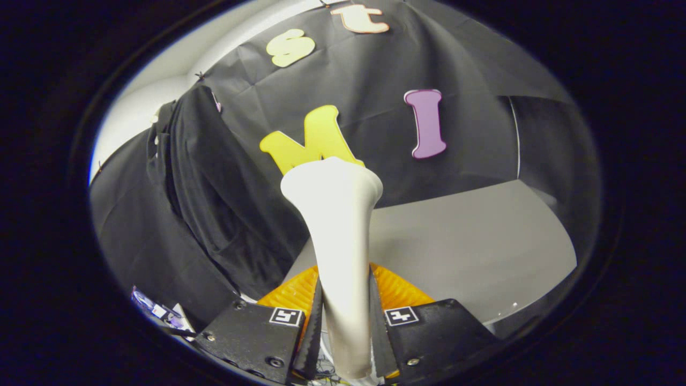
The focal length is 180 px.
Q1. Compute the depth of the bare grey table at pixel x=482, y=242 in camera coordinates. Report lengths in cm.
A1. ~19.7 cm.

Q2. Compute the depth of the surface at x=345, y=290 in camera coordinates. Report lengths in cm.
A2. ~10.1 cm.

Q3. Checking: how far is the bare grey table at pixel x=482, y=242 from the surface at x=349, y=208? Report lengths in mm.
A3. ~216 mm.

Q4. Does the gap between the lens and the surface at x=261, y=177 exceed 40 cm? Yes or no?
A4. No.

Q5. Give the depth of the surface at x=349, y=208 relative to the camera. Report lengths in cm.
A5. ~13.8 cm.

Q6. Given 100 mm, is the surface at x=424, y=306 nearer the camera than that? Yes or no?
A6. Yes.

